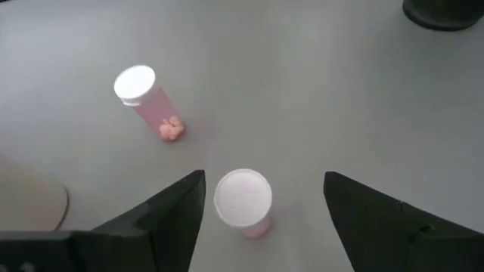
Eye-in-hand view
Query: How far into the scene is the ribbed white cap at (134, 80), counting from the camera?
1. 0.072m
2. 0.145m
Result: 2.
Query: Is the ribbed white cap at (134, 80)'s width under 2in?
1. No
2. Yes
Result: 2.
